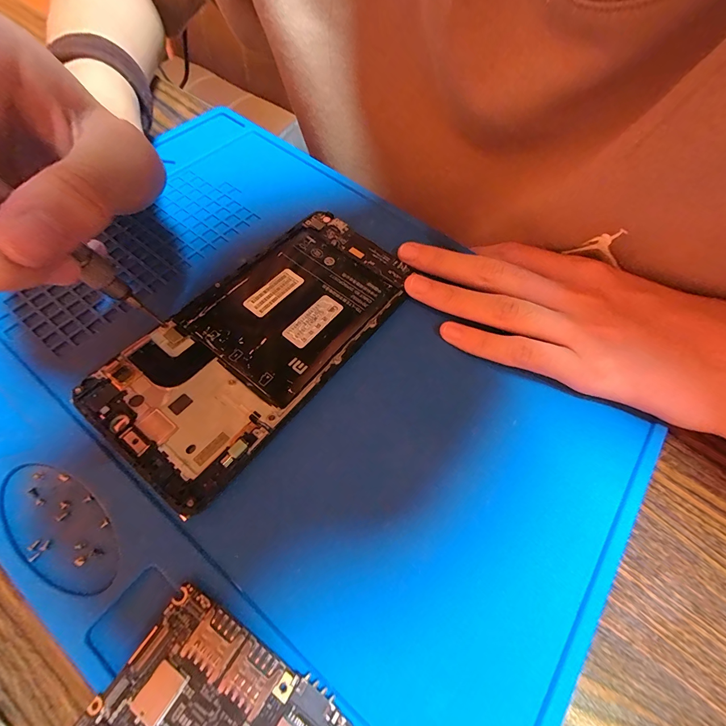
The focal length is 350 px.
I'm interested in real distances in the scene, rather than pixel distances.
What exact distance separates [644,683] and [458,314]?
145 millimetres

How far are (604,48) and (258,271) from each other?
16.7 centimetres

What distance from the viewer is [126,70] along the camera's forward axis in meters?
0.183

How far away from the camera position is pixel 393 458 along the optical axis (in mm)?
141

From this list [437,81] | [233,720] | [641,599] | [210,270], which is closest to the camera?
[233,720]

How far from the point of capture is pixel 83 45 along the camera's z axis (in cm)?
17.3

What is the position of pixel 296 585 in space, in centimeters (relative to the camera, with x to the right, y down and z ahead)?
(-2.3, 7.6, 11.9)

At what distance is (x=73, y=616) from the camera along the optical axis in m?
0.108

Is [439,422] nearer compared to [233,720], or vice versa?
[233,720]

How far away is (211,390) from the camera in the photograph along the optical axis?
14.3cm

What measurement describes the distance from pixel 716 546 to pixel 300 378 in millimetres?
176

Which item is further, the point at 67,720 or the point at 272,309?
the point at 272,309

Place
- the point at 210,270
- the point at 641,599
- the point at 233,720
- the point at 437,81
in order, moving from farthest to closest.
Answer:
1. the point at 437,81
2. the point at 210,270
3. the point at 641,599
4. the point at 233,720

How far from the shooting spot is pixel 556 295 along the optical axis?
6.27 inches

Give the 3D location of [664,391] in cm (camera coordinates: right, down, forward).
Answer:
(12.4, 1.2, 14.3)

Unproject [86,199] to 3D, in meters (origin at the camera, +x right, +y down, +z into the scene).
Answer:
(-0.079, -0.047, 0.099)

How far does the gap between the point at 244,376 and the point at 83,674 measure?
0.102 m

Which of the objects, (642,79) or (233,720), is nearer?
(233,720)

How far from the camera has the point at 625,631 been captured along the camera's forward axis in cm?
12.0

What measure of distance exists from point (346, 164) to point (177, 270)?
0.167 meters

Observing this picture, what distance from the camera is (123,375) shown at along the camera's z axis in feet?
0.465

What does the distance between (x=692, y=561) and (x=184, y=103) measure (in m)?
0.376

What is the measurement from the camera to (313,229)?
7.42 inches
